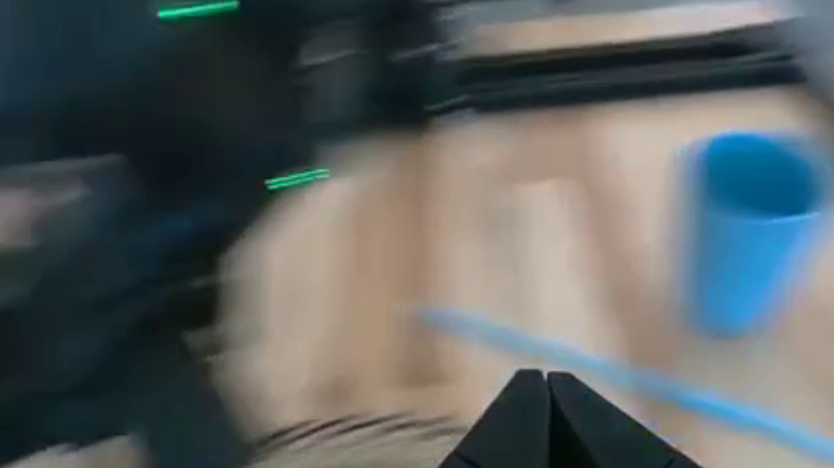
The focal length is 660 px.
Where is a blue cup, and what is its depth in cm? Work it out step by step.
Position in the image: (754, 182)
Endpoints: (749, 328), (755, 133)
Size in the image = sqrt((755 - 749)^2 + (328 - 133)^2) = 195 px
Real size ≈ 11.5 cm
Depth = focal length * real size / size in the image = 660 * 11.5 / 195 = 38.9 cm
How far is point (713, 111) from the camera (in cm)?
58.1
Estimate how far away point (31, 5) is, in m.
0.145
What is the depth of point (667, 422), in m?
0.363
